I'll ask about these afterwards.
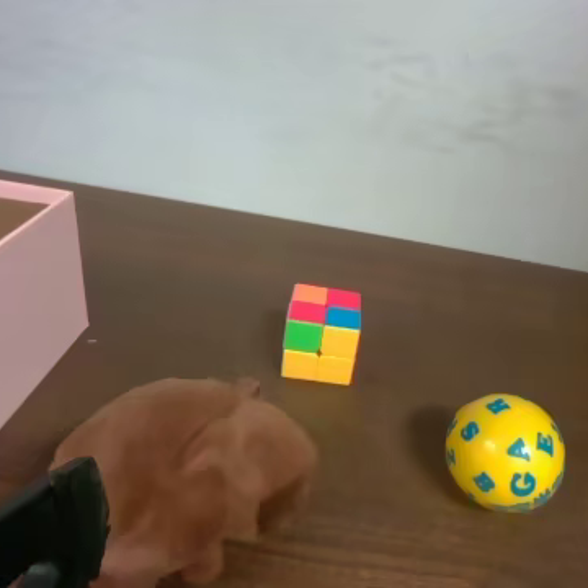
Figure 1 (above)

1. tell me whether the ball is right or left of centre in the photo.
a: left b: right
b
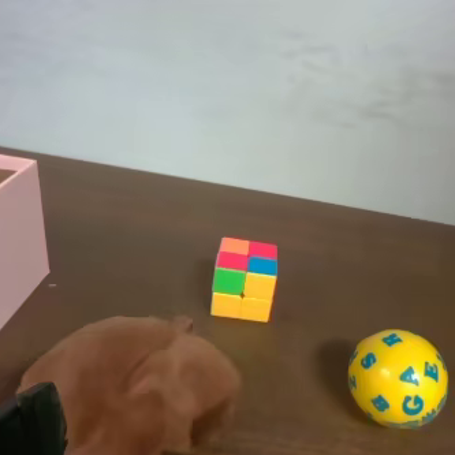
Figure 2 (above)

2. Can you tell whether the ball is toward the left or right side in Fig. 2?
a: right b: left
a
